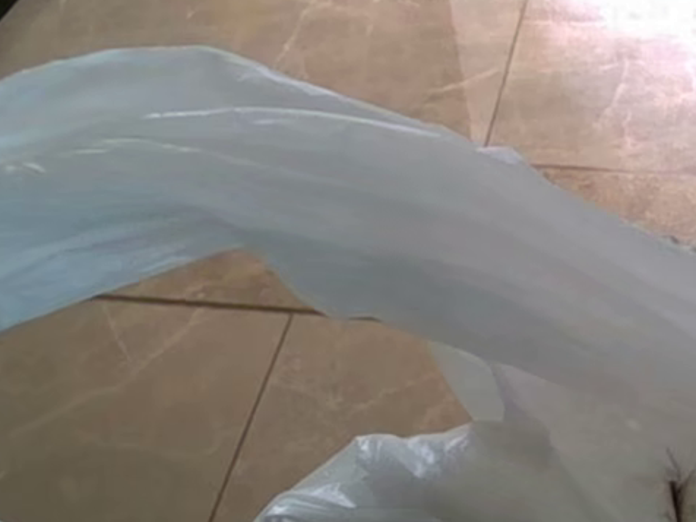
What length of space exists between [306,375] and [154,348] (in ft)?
0.546

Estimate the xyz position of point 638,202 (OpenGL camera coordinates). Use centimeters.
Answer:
(33.1, 6.9, -105.1)

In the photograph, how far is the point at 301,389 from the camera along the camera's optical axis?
0.952m

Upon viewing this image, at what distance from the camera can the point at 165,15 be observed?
150.1 centimetres

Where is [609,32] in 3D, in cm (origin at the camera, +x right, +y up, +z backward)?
(36.1, 32.0, -129.2)

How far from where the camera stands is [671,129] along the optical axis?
112.7 cm

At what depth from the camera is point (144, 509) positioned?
0.892 metres

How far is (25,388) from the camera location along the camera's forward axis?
102.5cm

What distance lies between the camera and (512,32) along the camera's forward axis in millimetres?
1328

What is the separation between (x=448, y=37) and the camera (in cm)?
134.6

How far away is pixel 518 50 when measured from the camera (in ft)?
4.255

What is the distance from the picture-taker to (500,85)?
1249 mm

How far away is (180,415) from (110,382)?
0.092 metres

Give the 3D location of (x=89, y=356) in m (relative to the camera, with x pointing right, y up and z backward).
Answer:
(-0.254, -0.099, -1.038)
